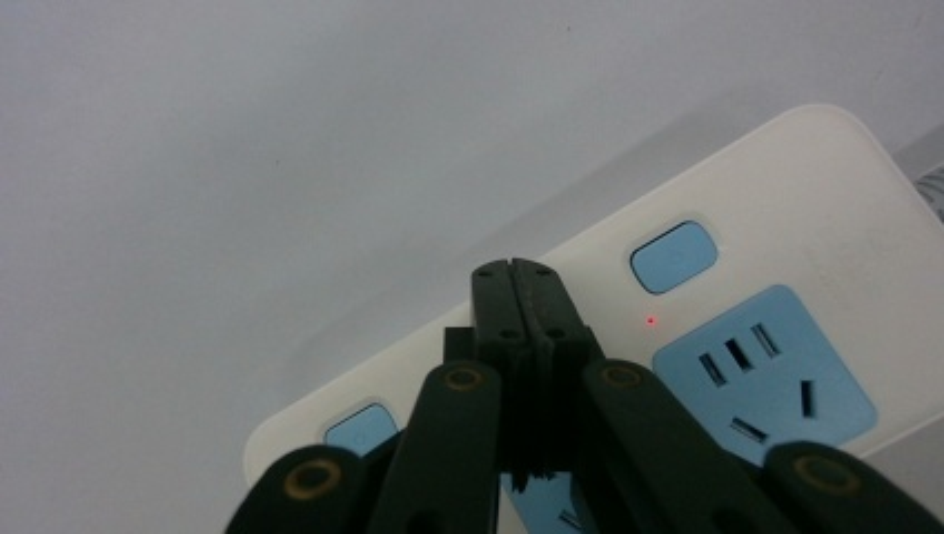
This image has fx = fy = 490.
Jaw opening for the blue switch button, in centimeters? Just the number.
1.2

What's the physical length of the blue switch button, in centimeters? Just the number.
1.9

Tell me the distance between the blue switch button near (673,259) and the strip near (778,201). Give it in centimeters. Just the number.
2.6

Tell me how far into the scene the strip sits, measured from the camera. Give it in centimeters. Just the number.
10.6

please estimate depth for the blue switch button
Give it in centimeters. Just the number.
10.8

